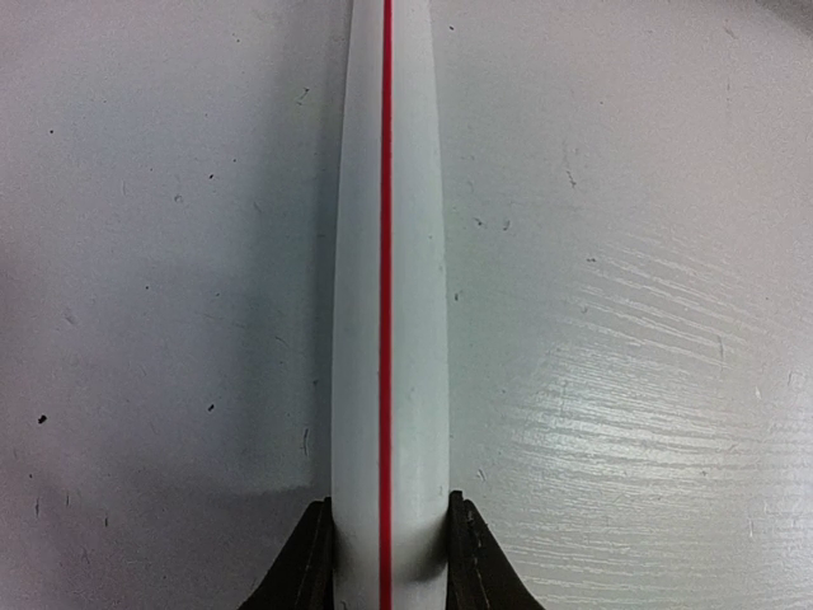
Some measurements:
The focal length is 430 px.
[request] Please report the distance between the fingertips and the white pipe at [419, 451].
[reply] 1.7 centimeters
